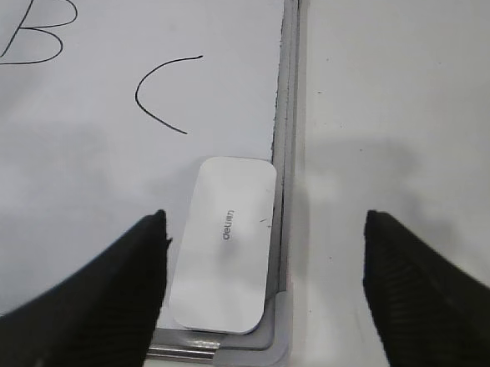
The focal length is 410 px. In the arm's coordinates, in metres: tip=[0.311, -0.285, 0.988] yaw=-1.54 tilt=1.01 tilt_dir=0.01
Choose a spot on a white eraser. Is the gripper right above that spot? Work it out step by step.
White eraser: pixel (224, 243)
Spot straight below the gripper: (252, 343)
Error right in the picture ≈ -0.020 m
Error up in the picture ≈ 0.063 m
Picture right, in the arm's axes = (cos(yaw), sin(yaw)) = (cos(-1.54), sin(-1.54)) = (0.031, -1.000)
Picture up, in the arm's axes = (-sin(yaw), cos(yaw)) = (1.000, 0.031)
Move = error right × picture right + error up × picture up = -0.020 × (0.031, -1.000) + 0.063 × (1.000, 0.031) = (0.062, 0.022) m
Goal = tip + move = (0.311, -0.285) + (0.062, 0.022) = (0.373, -0.263) m
Length of the move = √(0.062² + 0.022²) = 0.066 m
Lined up (within 0.02 m)? 0.066 ≥ 0.02, so no
